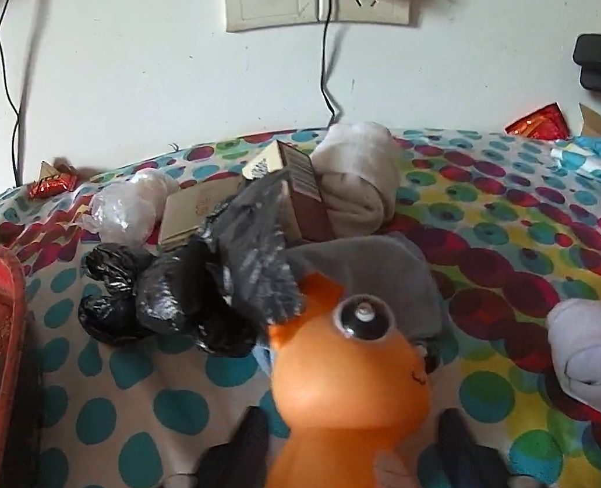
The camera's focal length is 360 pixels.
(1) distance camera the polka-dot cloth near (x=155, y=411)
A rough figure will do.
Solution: around 0.13 m
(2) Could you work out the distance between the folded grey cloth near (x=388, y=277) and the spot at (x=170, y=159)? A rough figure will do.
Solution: around 0.28 m
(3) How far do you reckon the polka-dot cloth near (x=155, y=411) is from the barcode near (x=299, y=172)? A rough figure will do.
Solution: around 0.13 m
